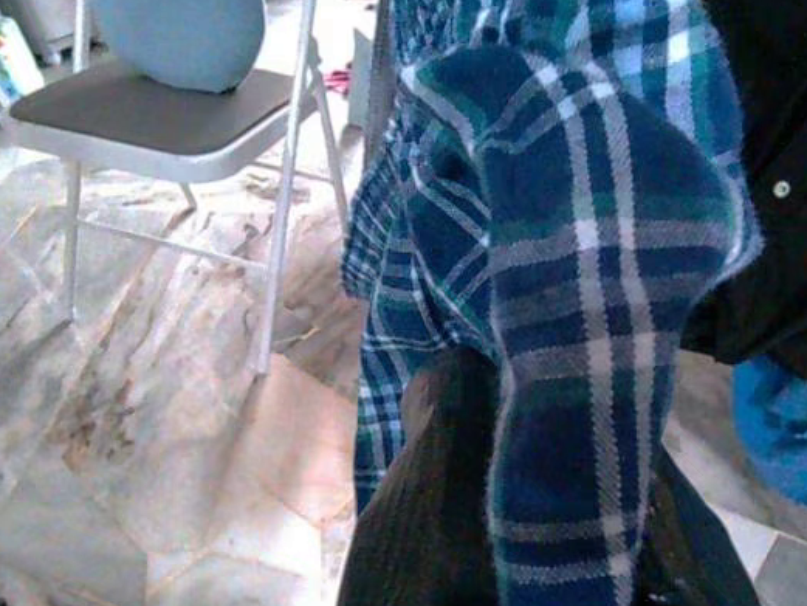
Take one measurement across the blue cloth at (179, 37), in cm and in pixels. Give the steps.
Real size ~ 25.3 cm
Opposite edges: (104, 37), (262, 37)
Size in the image = 262 - 104 = 158 px
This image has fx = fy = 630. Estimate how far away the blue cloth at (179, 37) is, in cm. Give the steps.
Distance = focal length * real size / size in the image = 630 * 25.3 / 158 = 100.9 cm
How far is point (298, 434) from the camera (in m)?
1.051
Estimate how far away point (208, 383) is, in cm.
110.9
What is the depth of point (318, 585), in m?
0.877
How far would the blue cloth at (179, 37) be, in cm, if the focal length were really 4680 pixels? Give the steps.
Distance = focal length * real size / size in the image = 4680 * 25.3 / 158 = 749.4 cm
